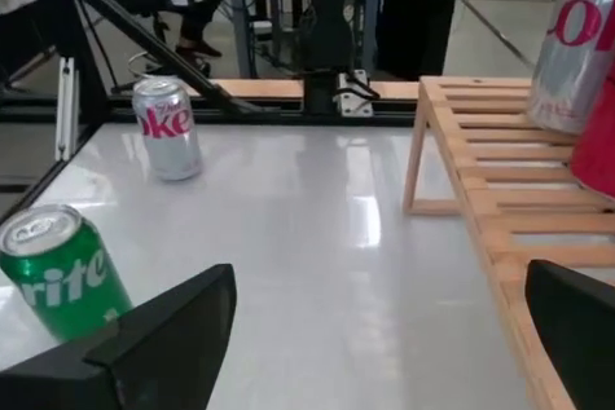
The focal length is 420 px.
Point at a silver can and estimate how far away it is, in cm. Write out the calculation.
Position in the image: (161, 105)
Edge pixels: (154, 78), (183, 179)
Size in the image = sqrt((183 - 154)**2 + (179 - 78)**2) = 105 px
Actual size ~ 13.1 cm
Depth = focal length * actual size / size in the image = 420 * 13.1 / 105 = 52.4 cm
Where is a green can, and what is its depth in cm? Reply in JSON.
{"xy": [55, 260], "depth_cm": 29.8}
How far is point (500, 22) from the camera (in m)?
3.807
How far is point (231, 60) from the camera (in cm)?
287.6
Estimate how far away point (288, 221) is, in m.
0.517
